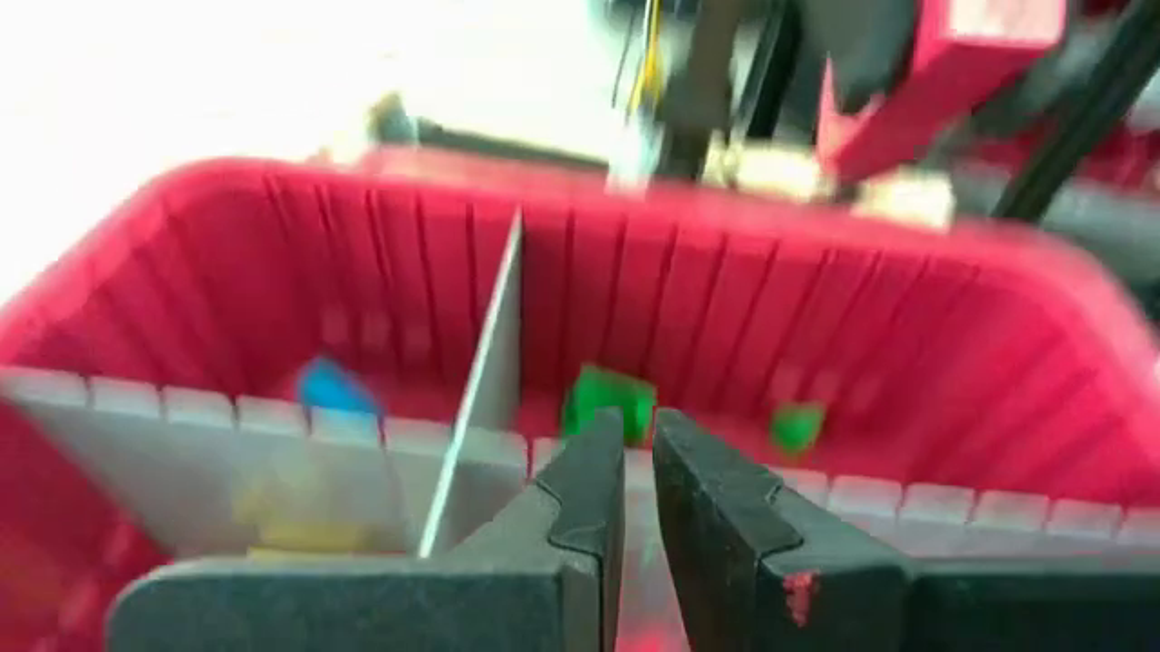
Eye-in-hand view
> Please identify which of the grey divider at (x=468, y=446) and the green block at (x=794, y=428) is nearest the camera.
The grey divider
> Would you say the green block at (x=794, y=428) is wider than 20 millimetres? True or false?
True
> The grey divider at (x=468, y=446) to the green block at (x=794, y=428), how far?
Approx. 31.4 centimetres
